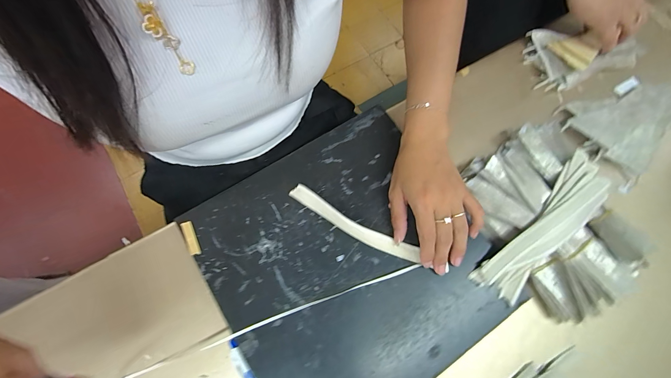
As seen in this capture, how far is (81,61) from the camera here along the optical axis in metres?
0.157

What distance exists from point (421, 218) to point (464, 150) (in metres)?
0.195

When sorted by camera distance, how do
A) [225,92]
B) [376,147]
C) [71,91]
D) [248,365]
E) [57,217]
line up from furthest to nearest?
[57,217] > [376,147] > [248,365] > [225,92] > [71,91]

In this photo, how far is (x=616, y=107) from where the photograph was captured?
16.68 inches

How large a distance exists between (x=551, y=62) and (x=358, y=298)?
0.444 meters

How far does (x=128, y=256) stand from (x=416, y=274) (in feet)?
1.143

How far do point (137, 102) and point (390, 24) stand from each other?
1.376m

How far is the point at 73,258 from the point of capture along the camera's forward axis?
1.063 meters

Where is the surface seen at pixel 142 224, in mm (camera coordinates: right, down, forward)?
(-752, 140, 1108)

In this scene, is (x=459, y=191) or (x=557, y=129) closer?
(x=459, y=191)

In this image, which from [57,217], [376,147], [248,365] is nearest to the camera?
[248,365]

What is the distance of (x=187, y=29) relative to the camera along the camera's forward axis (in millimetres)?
186

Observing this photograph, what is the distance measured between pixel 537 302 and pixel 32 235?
148.5cm

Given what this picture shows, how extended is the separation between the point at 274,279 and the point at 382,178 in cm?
18.0

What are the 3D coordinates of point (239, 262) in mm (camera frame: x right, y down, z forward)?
(-110, 85, 329)

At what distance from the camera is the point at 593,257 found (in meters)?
0.323

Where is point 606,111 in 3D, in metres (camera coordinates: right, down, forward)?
(0.398, -0.114, 0.418)

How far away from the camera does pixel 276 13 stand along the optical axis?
0.199 meters

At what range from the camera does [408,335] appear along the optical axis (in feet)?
1.018

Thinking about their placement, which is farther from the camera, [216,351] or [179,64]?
[216,351]

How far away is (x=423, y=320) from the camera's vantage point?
0.315 metres

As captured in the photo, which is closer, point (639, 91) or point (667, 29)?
point (639, 91)

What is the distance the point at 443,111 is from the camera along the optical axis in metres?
0.331
